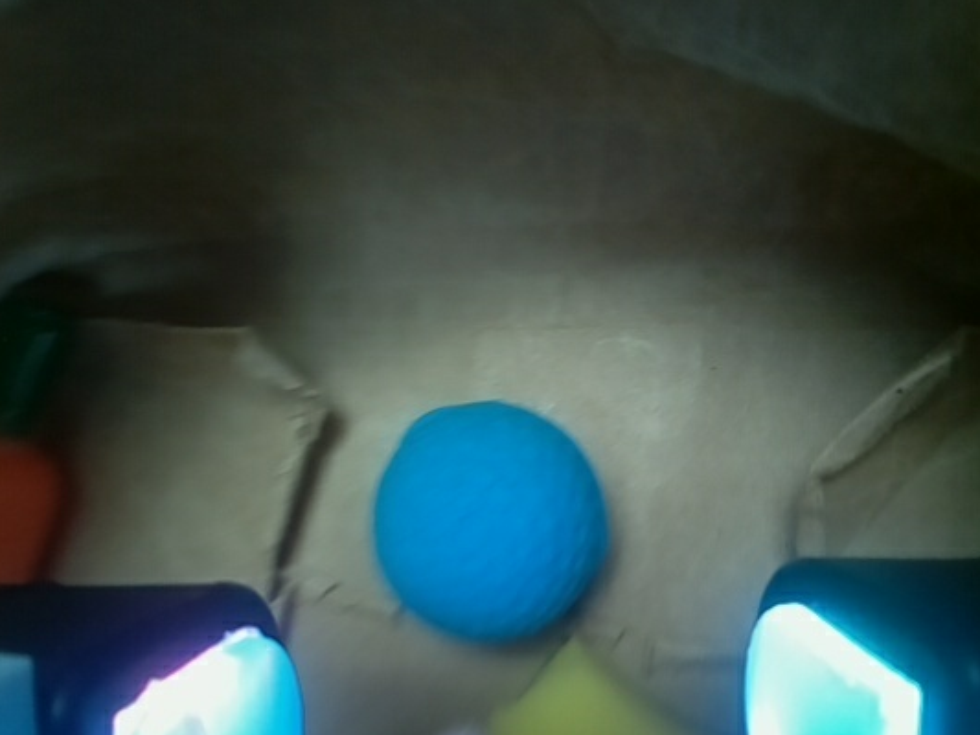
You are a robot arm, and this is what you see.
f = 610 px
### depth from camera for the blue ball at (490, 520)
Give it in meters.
Looking through the camera, the blue ball at (490, 520) is about 0.095 m away.

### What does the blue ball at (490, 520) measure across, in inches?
The blue ball at (490, 520) has a width of 1.6 in.

